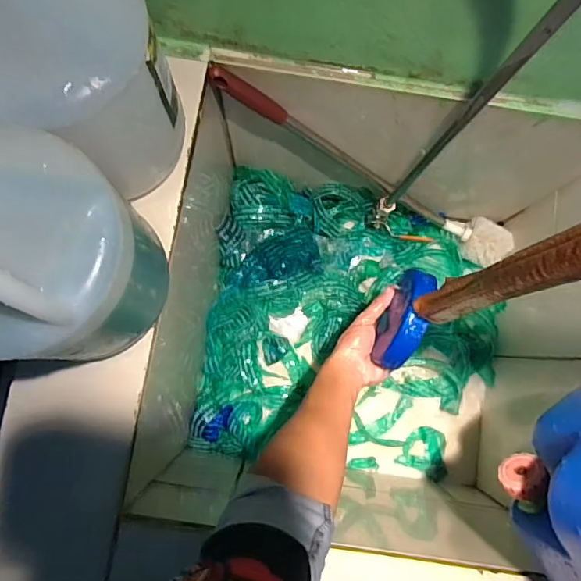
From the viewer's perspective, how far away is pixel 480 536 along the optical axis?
765mm

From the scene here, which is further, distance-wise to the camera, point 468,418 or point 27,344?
point 468,418

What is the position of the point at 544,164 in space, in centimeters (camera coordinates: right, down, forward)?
(41.3, -20.5, 76.4)

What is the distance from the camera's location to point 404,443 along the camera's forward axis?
0.805 metres

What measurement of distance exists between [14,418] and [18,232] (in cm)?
26.5

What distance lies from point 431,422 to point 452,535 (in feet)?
0.598

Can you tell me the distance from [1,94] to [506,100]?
0.480 meters

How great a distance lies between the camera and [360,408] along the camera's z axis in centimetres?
81.0

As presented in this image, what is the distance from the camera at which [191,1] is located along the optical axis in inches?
17.46

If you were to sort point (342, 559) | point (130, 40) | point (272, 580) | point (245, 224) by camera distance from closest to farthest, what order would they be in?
point (272, 580)
point (130, 40)
point (342, 559)
point (245, 224)

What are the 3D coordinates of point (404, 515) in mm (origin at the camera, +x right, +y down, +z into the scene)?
(192, 379, 792)

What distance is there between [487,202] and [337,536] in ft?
2.050

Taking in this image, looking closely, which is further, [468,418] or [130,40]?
[468,418]

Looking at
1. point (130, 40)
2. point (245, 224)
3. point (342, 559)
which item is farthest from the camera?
point (245, 224)

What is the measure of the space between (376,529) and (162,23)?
0.791m

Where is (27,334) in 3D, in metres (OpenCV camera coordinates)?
(-0.155, 0.026, 0.278)

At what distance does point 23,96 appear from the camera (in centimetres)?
30.1

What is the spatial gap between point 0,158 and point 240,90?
332 millimetres

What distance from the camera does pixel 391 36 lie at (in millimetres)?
449

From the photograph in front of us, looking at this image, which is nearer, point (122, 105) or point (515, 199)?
point (122, 105)

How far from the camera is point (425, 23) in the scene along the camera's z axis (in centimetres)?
42.9

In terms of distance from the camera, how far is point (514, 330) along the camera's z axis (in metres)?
0.821

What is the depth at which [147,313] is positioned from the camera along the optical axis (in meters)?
0.411
